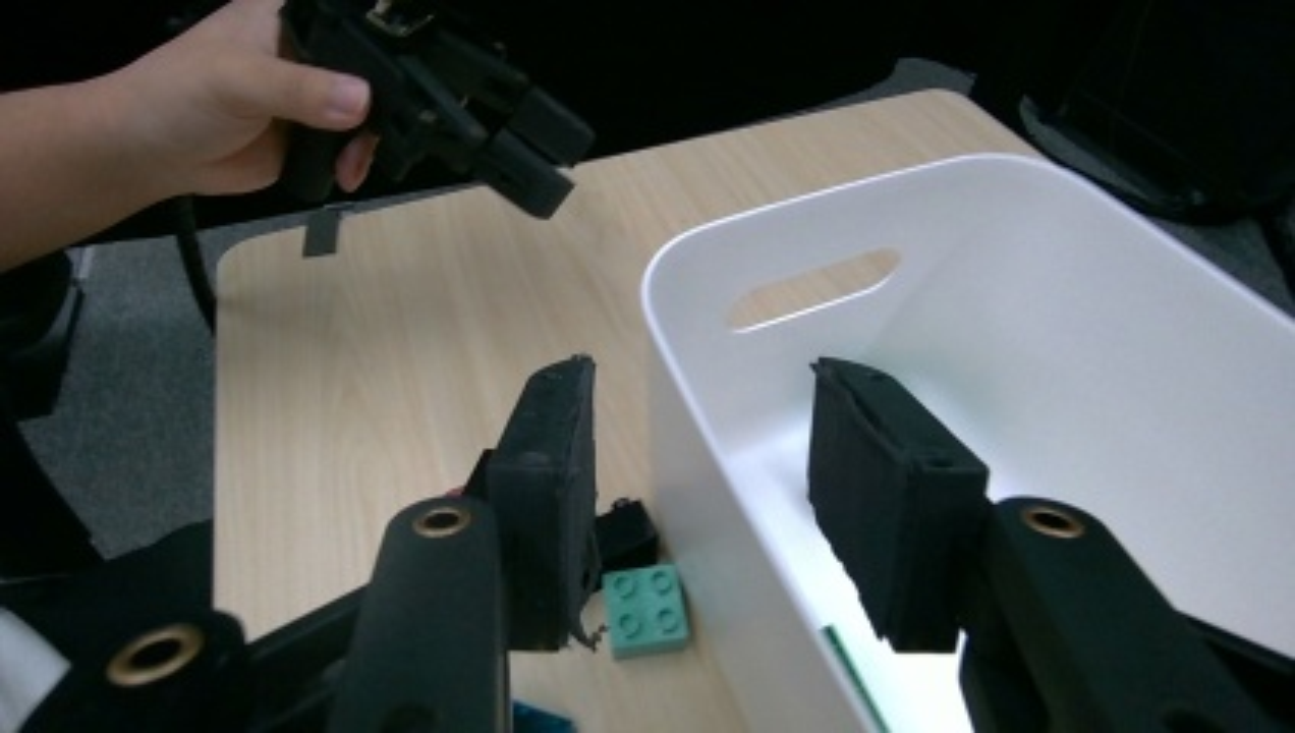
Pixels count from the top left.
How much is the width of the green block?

approximately 30 mm

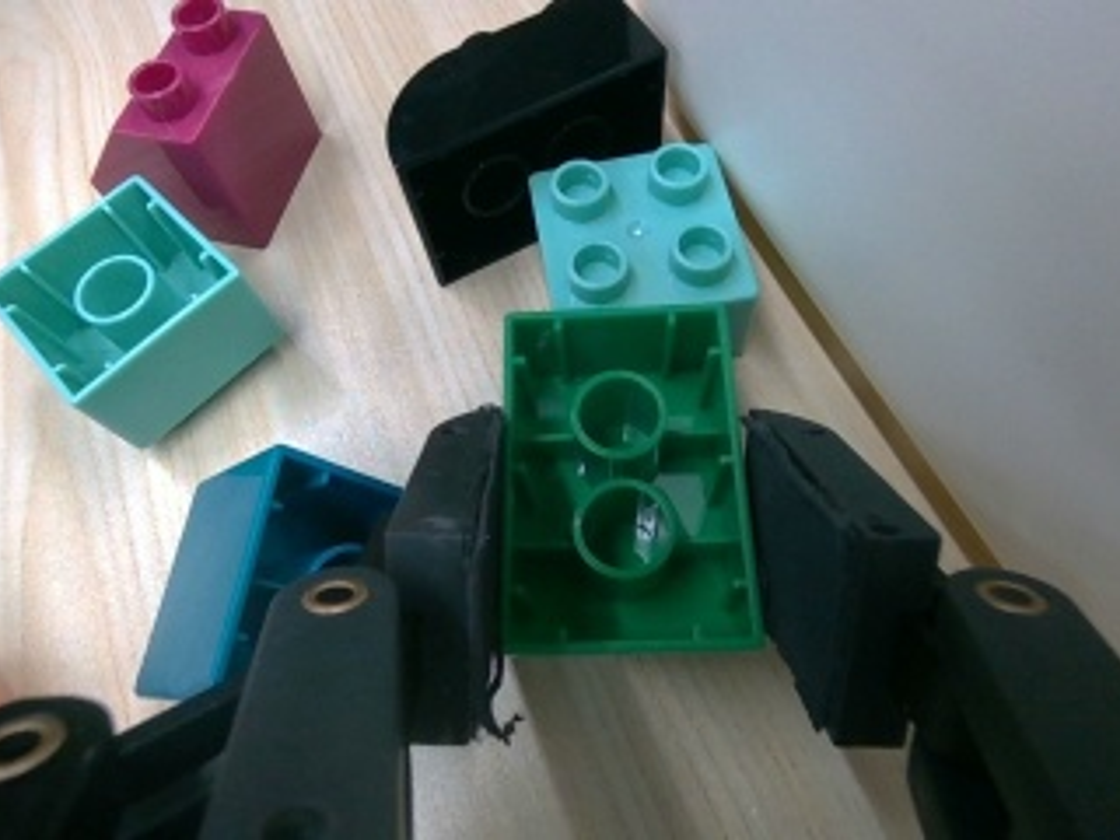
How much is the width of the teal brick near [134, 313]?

approximately 32 mm

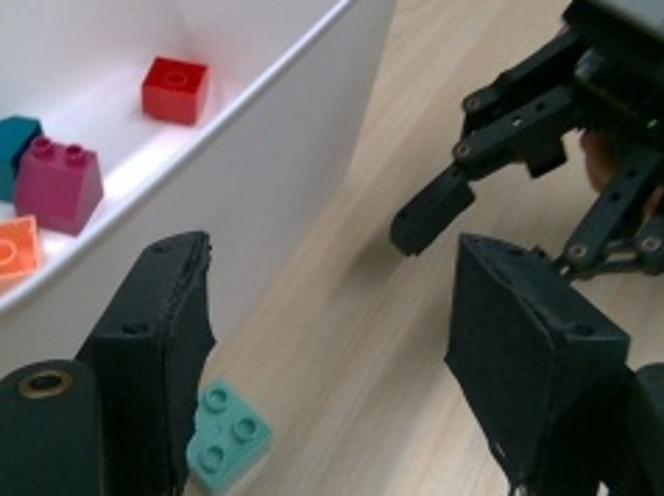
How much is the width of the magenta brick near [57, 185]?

approximately 39 mm

